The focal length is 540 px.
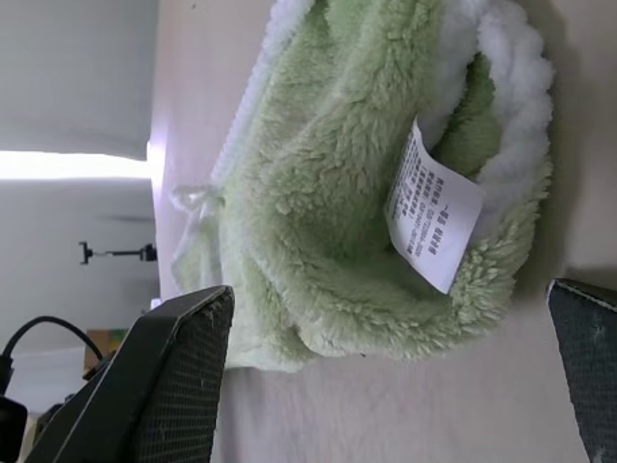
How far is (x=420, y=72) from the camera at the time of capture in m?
0.10

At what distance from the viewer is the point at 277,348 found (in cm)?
13.6

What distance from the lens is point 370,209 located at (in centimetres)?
11.4

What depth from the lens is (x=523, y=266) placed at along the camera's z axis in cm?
9.9

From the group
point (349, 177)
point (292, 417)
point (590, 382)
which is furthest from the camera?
point (292, 417)

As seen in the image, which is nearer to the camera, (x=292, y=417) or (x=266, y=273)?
(x=266, y=273)

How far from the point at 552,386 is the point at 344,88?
0.238 feet

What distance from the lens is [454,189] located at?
0.09 meters

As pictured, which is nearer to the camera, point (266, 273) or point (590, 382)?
point (590, 382)

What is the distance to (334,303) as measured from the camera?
0.341 ft

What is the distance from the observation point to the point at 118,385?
64 millimetres

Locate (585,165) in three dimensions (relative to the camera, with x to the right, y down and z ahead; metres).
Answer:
(0.048, -0.012, 0.090)

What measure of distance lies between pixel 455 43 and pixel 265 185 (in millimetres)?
47

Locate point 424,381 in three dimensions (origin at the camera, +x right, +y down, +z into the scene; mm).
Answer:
(30, 38, 133)

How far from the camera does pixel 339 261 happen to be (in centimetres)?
11.3

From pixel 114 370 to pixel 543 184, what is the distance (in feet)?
0.25

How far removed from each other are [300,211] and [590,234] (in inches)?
2.15
